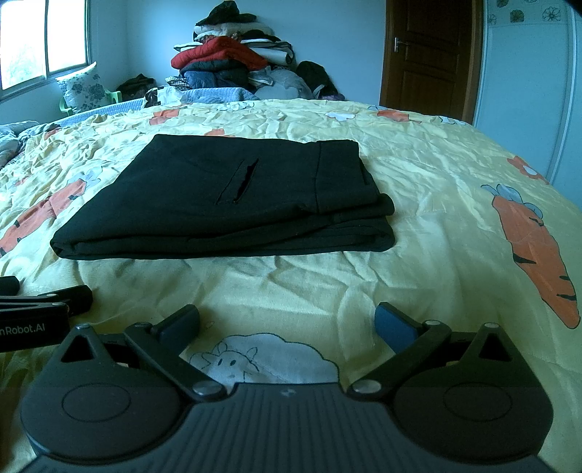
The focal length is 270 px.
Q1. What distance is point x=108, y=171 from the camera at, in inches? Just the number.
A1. 12.6

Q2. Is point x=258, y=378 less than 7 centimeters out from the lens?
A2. No

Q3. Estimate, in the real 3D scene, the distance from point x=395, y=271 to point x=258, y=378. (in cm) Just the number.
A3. 11.0

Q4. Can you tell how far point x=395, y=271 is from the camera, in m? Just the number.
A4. 0.168

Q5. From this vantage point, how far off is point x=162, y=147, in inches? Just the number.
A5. 11.6

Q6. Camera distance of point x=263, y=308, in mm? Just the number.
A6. 148

